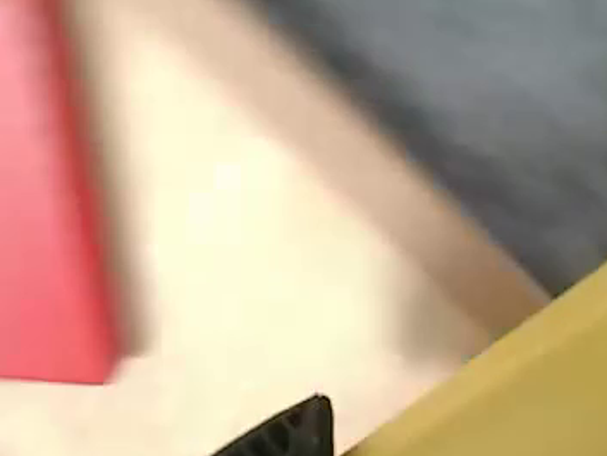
Query: What's the as-the-crow-flies distance from point 232,449 to point 317,19 in centimetres? Round it.
Result: About 6 cm.
Query: What's the spatial distance between point 300,382 and point 303,86 in centimetres? Round it.
Result: About 6 cm.
Query: whether point 167,393 is farther from the viewer than point 303,86
Return a boolean.
Result: True
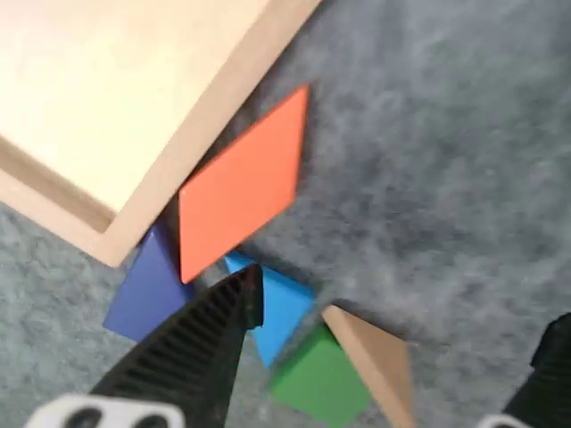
Query: What's the as-the-crow-flies distance from point 558,22 to point 295,237 in centimetres? Round it.
Result: About 10 cm.
Query: What's the spatial distance between point 394,75 and point 271,355 in centimetres? Round it.
Result: About 11 cm.
Query: whether point 394,75 is farther from the viewer than point 295,237
Return a boolean.
Result: False
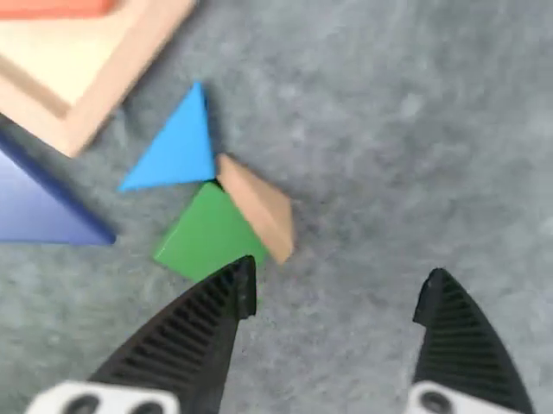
Query: What's the as-the-crow-flies distance from point 79,119 to point 240,210 in centimetres? Round it.
Result: About 6 cm.
Query: What's the spatial distance between point 453,198 and point 192,358 in centimetres? Round it.
Result: About 14 cm.
Query: whether point 192,358 is farther from the viewer than point 93,53
Return a boolean.
Result: False
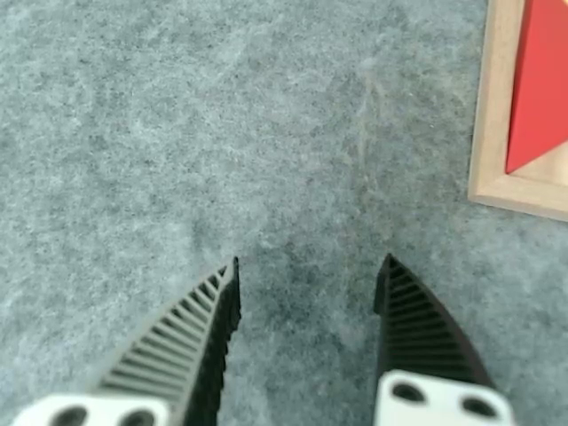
Query: What's the as-the-crow-flies distance from point 482,272 to point 274,140 in centimetres? Round it.
Result: About 8 cm.
Query: What's the spatial distance between point 458,54 and point 48,119 in centimetres? Round it.
Result: About 14 cm.
